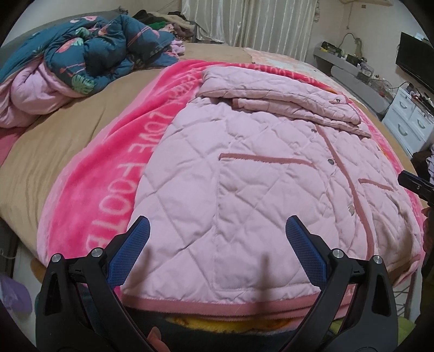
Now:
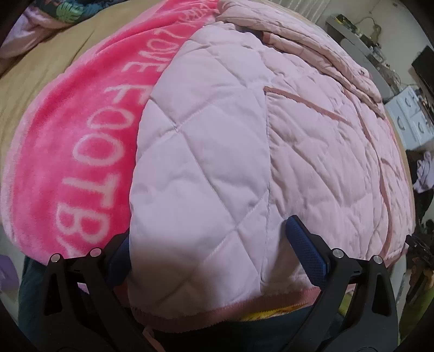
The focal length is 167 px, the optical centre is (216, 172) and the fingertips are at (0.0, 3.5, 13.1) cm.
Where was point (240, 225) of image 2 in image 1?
[190, 246]
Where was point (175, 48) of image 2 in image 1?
[164, 130]
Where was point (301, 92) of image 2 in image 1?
[255, 148]
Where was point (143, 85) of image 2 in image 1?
[142, 163]
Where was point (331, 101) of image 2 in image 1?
[291, 145]
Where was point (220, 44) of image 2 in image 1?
[190, 125]
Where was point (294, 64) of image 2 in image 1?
[258, 121]
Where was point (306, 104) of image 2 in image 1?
[254, 158]
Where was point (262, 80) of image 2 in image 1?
[220, 148]
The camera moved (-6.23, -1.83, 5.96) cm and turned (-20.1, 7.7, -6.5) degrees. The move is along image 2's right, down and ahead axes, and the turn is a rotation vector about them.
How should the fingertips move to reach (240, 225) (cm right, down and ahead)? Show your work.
In image 1: (190, 246)
Lens distortion: small
Without the rotation = (190, 246) rotated by (20.1, -7.7, 6.5) degrees = (165, 180)
Disparity in x = 165 − 240 = -75 px
Pixels from centre = 165 − 216 = -51 px
Depth = (focal length × move right − pixels from centre × move ahead) / disparity = (167 × (-6.23) − (-51) × 5.96) / (-75) = (-1040.41 − (-303.96)) / (-75) = -736.45 / (-75) = 9.8 cm
Right of the camera = (x − centre x) × depth / focal length = (240 − 216) × 9.8 / 167 = 1.4 cm
Down from the camera = (y − centre y) × depth / focal length = (225 − 172) × 9.8 / 167 = 3.1 cm
From the fingertips = (right, down, depth) − fingertips = (1.4, 3.1, 9.8) − (0.0, 3.5, 13.1) = (1.4, -0.4, -3.3) cm
Would closing now pinch that exact spot? maybe
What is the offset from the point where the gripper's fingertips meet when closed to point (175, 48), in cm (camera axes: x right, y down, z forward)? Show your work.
In image 1: (164, 130)
Lens distortion: too large to triangulate
Depth by eye ≈ 18.0 cm
Right of the camera ≈ -5.8 cm
Down from the camera ≈ -17.2 cm
From the fingertips = (right, down, depth) − fingertips = (-5.8, -17.2, 18.0) − (0.0, 3.5, 13.1) = (-5.8, -20.7, 4.9) cm
Would closing now pinch that exact spot? no
